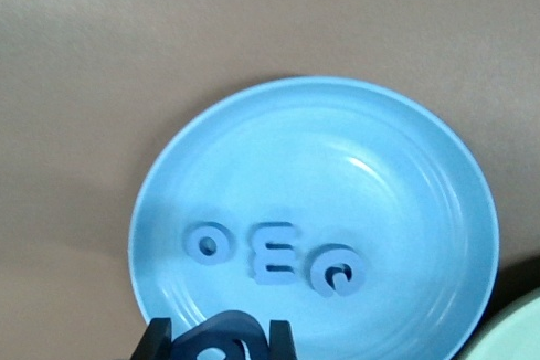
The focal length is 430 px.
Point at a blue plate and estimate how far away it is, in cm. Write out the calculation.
Position in the image: (364, 178)
Opposite edges: (149, 173), (494, 279)
Size in the image = √((494 - 149)² + (279 - 173)²) = 361 px
Real size ≈ 18.8 cm
Distance from the camera = focal length × real size / size in the image = 430 × 18.8 / 361 = 22.4 cm
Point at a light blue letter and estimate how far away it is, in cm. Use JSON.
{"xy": [216, 357], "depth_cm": 14.6}
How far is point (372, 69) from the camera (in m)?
0.227
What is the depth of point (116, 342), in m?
0.277
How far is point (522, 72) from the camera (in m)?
0.224
